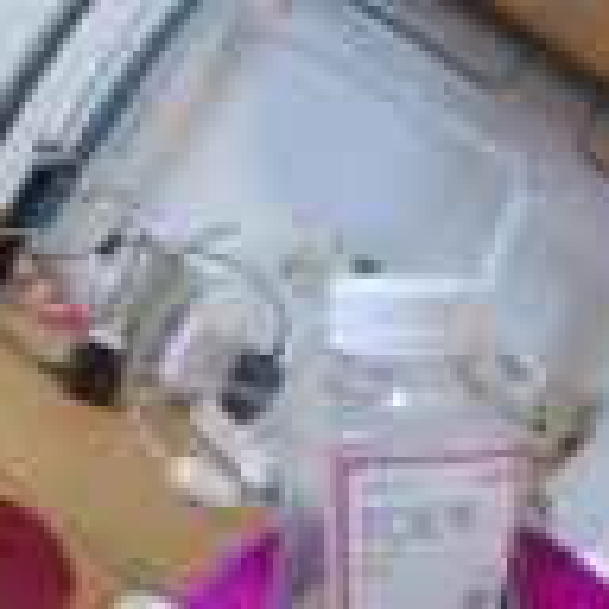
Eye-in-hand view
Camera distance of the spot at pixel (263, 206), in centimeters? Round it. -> Depth: 62 cm.
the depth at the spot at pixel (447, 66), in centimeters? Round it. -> That's 58 cm.
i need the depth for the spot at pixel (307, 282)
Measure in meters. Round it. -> The spot at pixel (307, 282) sits about 0.61 m away.
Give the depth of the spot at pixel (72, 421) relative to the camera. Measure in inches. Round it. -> I'd say 16 in.
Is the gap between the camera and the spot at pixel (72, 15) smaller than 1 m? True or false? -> true
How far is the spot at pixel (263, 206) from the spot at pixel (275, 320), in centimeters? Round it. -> Close to 13 cm.
